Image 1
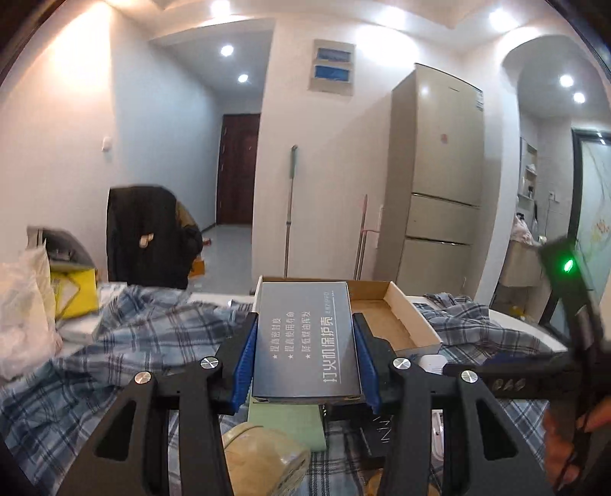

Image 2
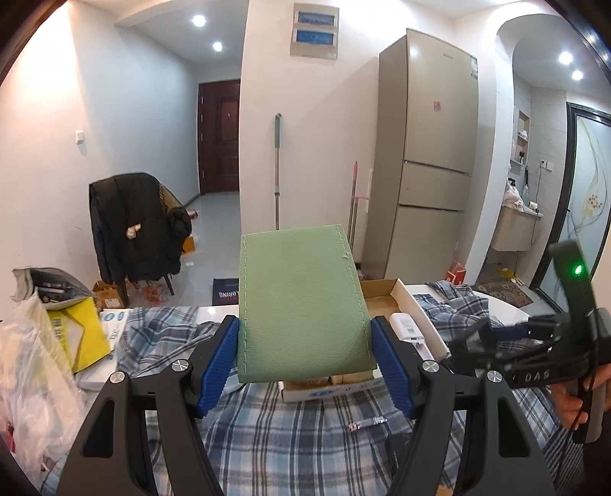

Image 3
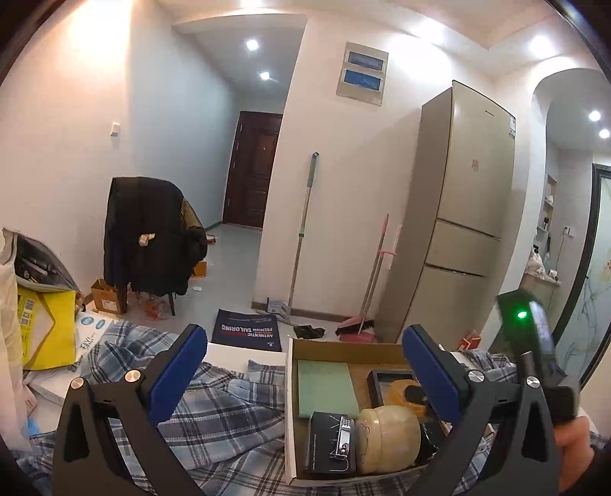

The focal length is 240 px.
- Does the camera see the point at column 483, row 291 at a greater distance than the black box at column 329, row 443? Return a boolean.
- True
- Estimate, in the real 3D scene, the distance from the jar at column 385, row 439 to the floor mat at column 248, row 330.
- About 56.0in.
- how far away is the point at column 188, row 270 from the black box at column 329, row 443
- Just about 51.6in.
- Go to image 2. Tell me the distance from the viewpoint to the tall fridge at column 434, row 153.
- 41.5in, roughly.
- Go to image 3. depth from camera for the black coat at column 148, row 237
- That's 40.9in.
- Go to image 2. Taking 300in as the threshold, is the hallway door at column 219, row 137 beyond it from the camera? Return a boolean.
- False
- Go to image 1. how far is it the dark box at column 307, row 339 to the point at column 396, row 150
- Roughly 62.0in.
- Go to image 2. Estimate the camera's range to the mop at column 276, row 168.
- About 58.5in.
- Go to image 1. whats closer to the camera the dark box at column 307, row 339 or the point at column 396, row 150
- Should be the dark box at column 307, row 339.
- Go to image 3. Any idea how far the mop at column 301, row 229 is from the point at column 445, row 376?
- Roughly 58.4in in a straight line.
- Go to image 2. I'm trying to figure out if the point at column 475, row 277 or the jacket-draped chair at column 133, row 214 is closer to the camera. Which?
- I'd say the jacket-draped chair at column 133, row 214.
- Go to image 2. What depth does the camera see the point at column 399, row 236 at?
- Approximately 51.0in.
